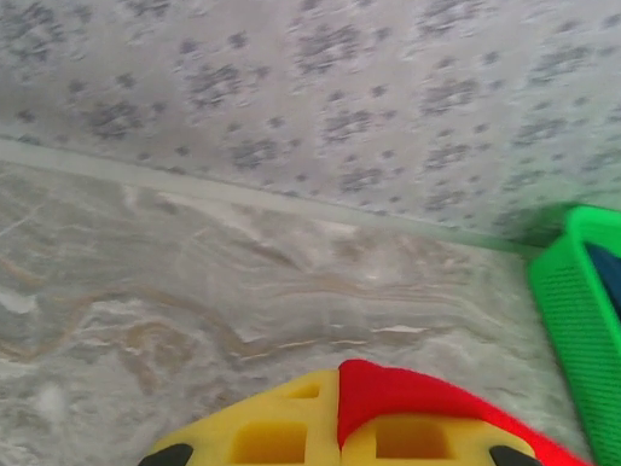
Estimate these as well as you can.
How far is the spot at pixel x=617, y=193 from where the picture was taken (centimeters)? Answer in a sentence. The camera's distance to the spot at pixel x=617, y=193 comes out to 55.8 cm.
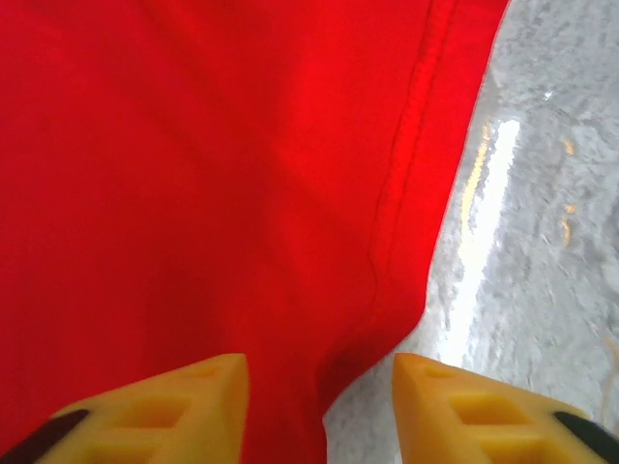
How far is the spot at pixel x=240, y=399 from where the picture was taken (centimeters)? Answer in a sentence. The camera's distance to the spot at pixel x=240, y=399 comes out to 8.7 cm.
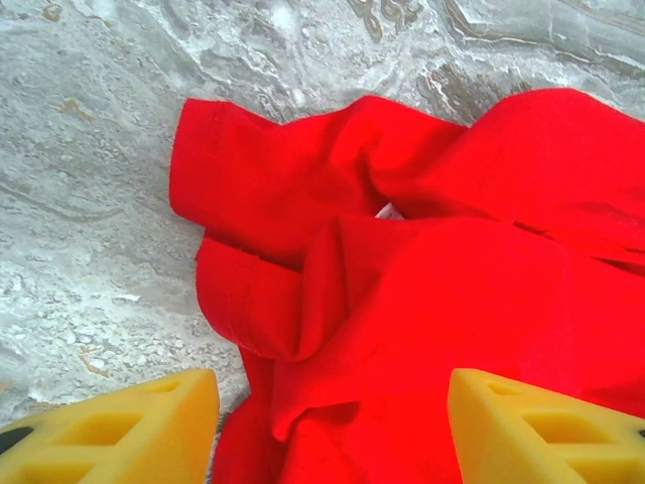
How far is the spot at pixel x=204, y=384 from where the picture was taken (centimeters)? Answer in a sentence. The camera's distance to the spot at pixel x=204, y=384 comes out to 8.5 cm.
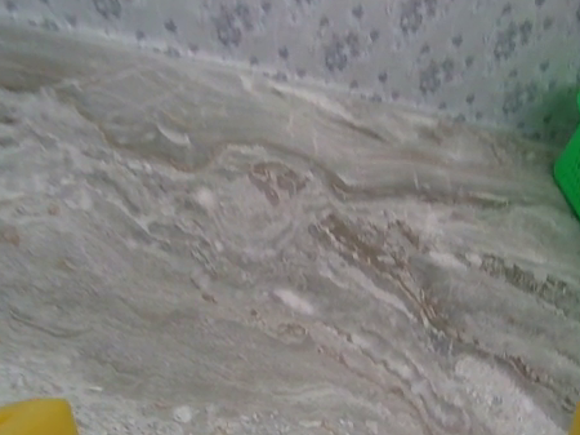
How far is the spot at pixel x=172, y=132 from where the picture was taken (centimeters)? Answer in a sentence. The camera's distance to the spot at pixel x=172, y=132 comes out to 44.5 cm.
